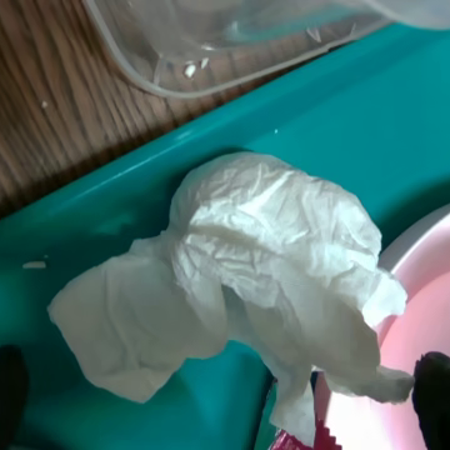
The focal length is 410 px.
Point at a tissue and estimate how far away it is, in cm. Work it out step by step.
Location: (259, 275)
Endpoints: (91, 381), (380, 246)
Size in the image = √((380 - 91)² + (381 - 246)²) = 319 px
Real size ≈ 8.5 cm
Distance from the camera = focal length × real size / size in the image = 410 × 8.5 / 319 = 10.9 cm
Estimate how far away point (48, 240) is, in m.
0.120
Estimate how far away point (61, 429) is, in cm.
13.6
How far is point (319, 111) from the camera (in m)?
0.151
